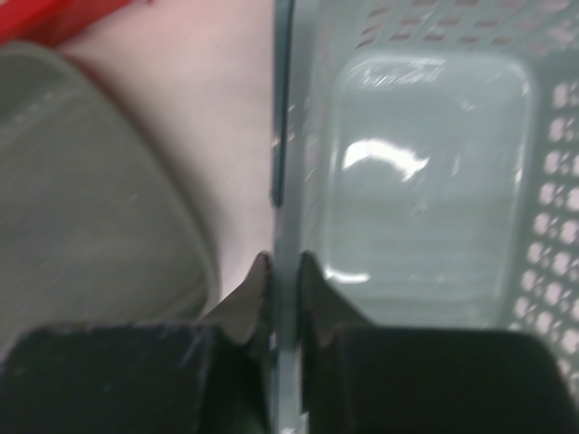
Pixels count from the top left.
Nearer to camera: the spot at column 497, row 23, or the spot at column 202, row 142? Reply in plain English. The spot at column 497, row 23 is closer.
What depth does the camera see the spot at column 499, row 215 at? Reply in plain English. Looks like 0.273m.
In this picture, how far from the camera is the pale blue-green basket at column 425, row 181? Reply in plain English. Its depth is about 0.269m.
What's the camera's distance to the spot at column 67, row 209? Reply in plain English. About 0.321m.
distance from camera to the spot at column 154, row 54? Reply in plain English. Maybe 0.289m.
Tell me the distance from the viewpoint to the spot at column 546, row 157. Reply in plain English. It's about 0.249m away.
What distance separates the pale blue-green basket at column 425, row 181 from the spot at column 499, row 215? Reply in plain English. I'd say 0.066m.
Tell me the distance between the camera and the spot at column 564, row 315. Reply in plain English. Roughly 0.236m from the viewpoint.
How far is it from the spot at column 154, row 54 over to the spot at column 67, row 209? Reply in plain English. Looks like 0.160m.
